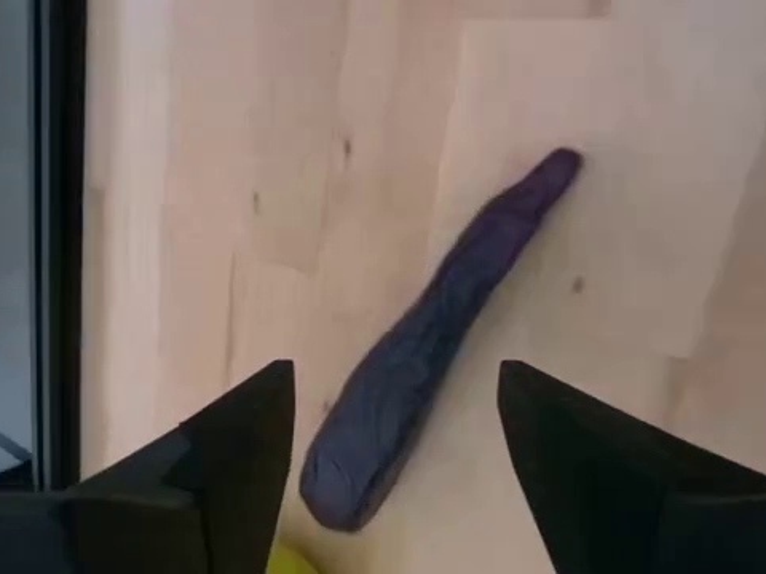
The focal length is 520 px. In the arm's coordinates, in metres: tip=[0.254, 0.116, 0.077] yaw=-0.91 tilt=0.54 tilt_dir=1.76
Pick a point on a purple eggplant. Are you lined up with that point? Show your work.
Purple eggplant: at (436, 351)
Going straight down, the gripper lands at: (505, 319)
Offset right in the picture ~ -0.018 m
Offset up in the picture ~ -0.009 m
Picture right, in the arm's axes = (cos(yaw), sin(yaw)) = (cos(-0.91), sin(-0.91)) = (0.614, -0.790)
Picture up, in the arm's axes = (-sin(yaw), cos(yaw)) = (0.790, 0.614)
Move = offset right * picture right + offset up * picture up = -0.018 * (0.614, -0.790) + (-0.009) * (0.790, 0.614) = (-0.018, 0.009) m
Goal = tip + move = (0.254, 0.116) + (-0.018, 0.009) = (0.236, 0.125) m
Length of the move = sqrt((-0.018)**2 + 0.009**2) = 0.02012 m
Lined up (within 0.02 m)? 0.02012 >= 0.02, so no
